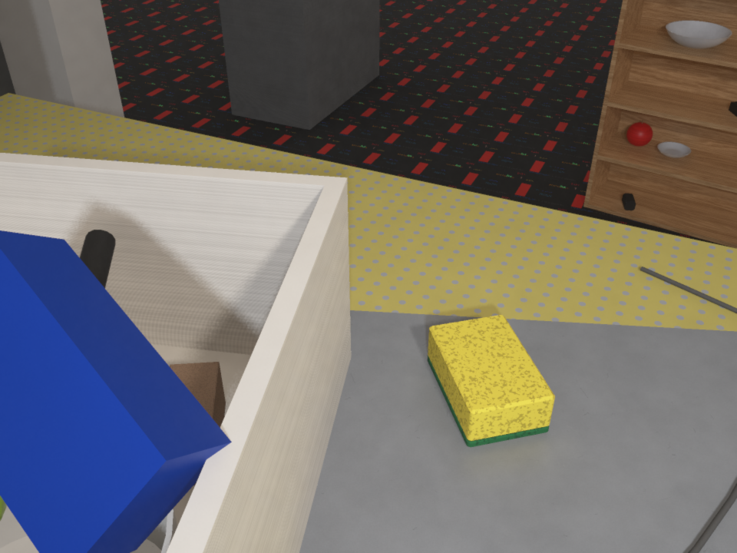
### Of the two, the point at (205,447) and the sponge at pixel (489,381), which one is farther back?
The sponge at pixel (489,381)

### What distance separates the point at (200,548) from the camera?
28.3 centimetres

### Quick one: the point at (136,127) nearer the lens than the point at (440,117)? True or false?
True

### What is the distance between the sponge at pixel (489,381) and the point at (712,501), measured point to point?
16.9 centimetres

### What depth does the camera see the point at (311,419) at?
47.4 centimetres

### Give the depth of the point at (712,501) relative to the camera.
50.5 centimetres

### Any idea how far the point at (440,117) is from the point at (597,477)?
216.1 centimetres

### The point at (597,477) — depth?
52.2 centimetres

